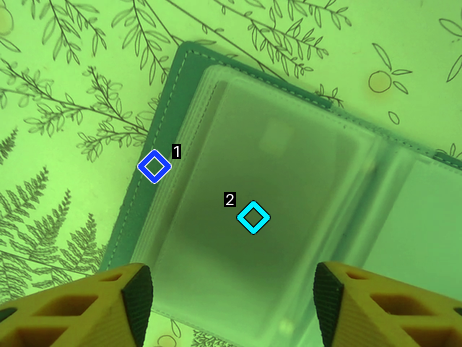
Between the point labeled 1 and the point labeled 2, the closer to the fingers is the point labeled 2.
